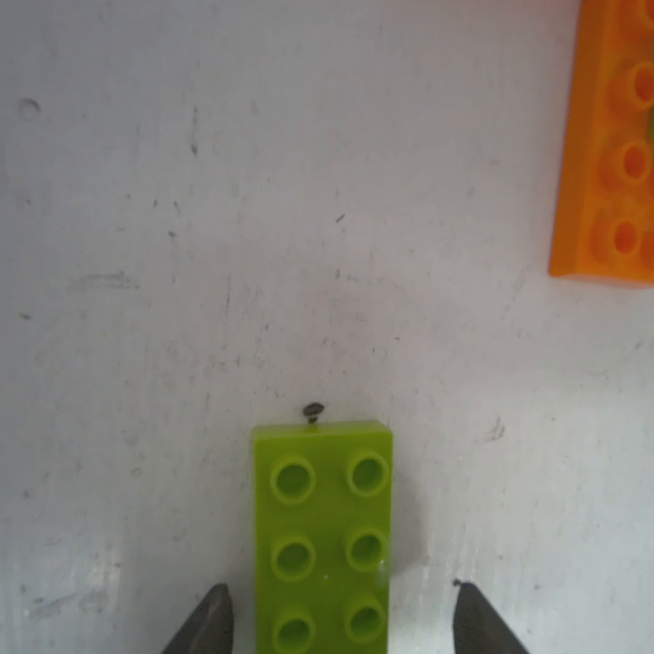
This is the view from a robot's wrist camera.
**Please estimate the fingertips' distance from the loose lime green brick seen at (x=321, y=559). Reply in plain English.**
The loose lime green brick seen at (x=321, y=559) is located 1.4 centimeters from the end effector's fingertips.

